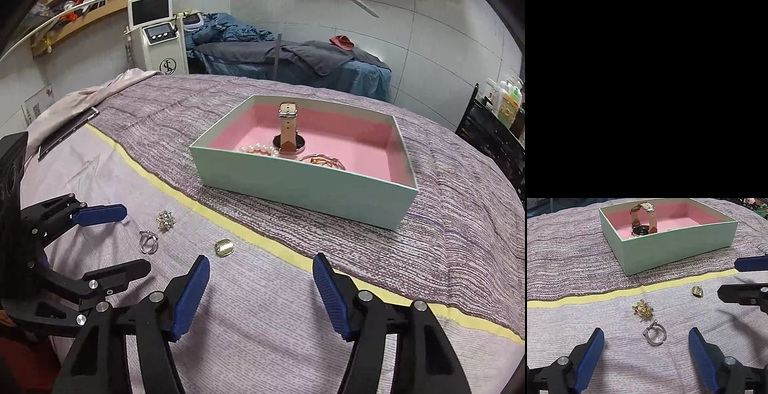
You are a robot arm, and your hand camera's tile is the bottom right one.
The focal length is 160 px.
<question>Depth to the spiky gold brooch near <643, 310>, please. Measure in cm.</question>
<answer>Depth: 14.9 centimetres.</answer>
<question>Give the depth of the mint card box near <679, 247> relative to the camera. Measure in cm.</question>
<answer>Approximately 19.0 centimetres.</answer>
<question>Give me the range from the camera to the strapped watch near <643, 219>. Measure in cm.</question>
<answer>I'd say 28.7 centimetres.</answer>
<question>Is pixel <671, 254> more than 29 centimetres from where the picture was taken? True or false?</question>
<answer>False.</answer>
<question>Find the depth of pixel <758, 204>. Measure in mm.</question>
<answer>It's 2919 millimetres away.</answer>
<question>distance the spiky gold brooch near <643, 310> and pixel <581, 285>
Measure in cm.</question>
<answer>Roughly 8.3 centimetres.</answer>
